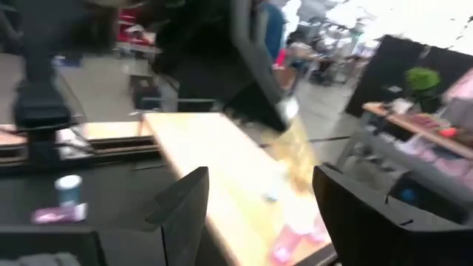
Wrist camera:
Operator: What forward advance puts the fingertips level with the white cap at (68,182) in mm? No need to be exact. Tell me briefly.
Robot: Close to 239mm.
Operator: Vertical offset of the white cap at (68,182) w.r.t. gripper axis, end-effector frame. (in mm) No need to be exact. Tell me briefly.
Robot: A correction of 154mm down.
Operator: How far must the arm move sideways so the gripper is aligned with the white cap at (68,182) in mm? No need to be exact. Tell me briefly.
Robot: 289mm left, approximately.
